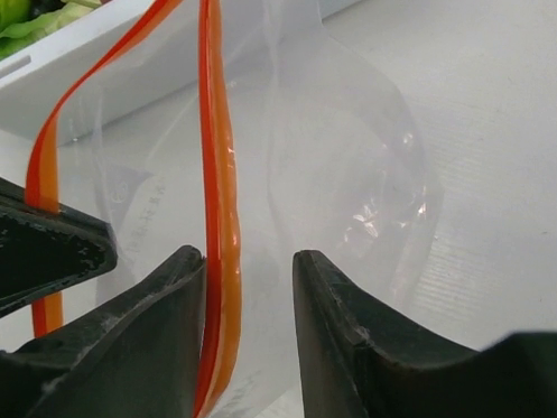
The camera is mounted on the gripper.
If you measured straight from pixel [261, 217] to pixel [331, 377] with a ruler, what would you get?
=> 31.4 centimeters
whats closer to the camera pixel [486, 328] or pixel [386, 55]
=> pixel [486, 328]
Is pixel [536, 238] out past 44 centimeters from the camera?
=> no
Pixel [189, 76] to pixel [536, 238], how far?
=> 30.9 centimeters
